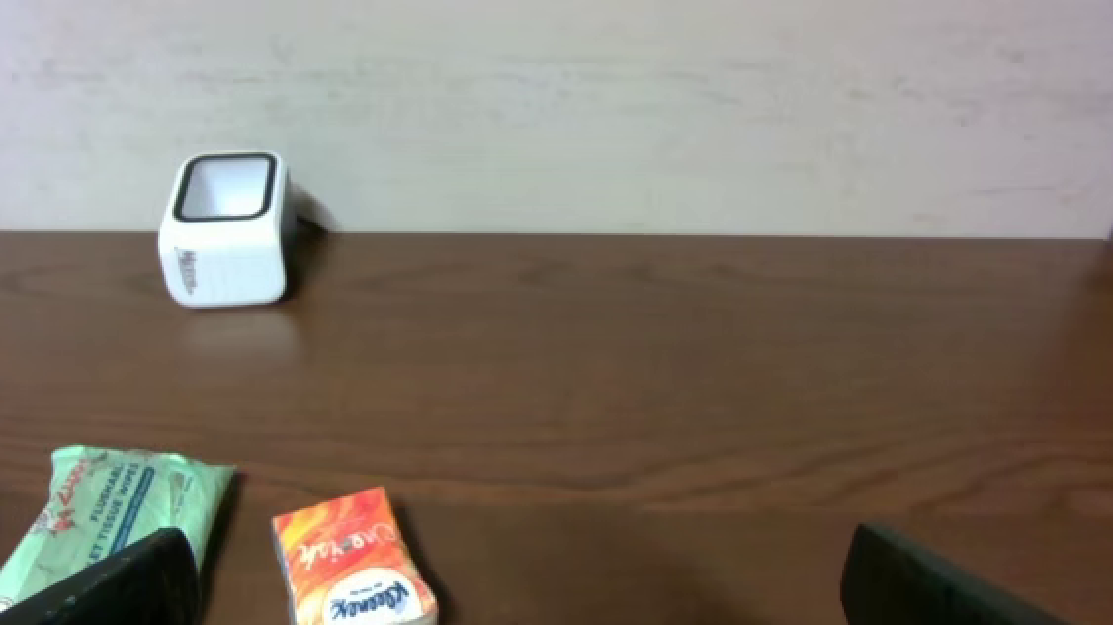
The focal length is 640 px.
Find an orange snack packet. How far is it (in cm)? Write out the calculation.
Pixel: (362, 600)
Opposite edges: (292, 603), (415, 567)
Span in the image = sqrt((415 - 292)^2 + (603 - 567)^2) = 128 px
True span ≈ 4.8 cm
Distance from the camera = focal length * true span / span in the image = 640 * 4.8 / 128 = 24.0 cm
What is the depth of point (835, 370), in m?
0.412
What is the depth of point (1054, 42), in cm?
49.7
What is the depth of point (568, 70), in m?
0.520
